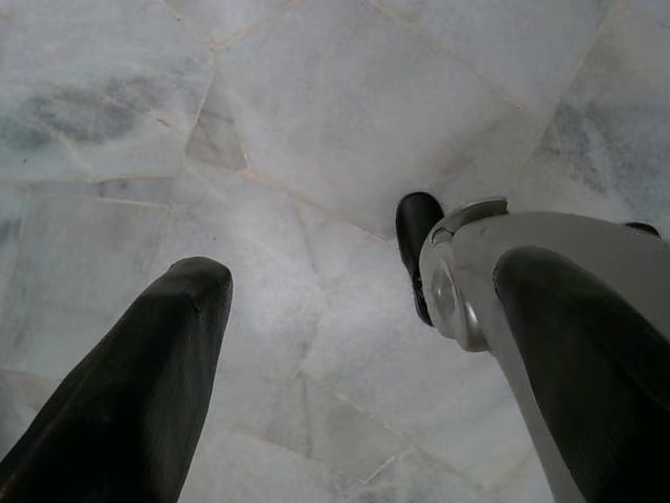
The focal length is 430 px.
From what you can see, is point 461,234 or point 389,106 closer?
point 461,234

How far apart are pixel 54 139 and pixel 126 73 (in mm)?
145

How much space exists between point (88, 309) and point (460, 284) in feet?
1.989

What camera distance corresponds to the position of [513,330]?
0.097 meters

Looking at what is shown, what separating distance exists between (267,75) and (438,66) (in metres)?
0.228

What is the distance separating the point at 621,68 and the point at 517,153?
6.43 inches

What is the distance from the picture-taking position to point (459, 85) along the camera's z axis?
56.0 cm

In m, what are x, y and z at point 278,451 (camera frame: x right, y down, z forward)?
(-0.095, 0.318, 0.669)

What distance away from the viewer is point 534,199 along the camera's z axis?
580mm

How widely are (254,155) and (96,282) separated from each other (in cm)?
31.4

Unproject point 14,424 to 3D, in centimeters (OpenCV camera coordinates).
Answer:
(-54.0, 29.0, 70.2)

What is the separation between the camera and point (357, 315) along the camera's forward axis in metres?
0.623

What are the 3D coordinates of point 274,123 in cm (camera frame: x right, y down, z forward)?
(-8.8, -17.5, 58.4)

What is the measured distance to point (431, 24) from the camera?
0.550 m

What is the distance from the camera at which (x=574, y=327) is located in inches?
2.88

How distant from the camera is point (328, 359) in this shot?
637mm

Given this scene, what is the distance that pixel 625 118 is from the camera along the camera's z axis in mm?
555

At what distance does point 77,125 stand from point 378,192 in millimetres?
439

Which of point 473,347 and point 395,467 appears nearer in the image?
point 473,347

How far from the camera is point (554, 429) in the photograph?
8.4 cm
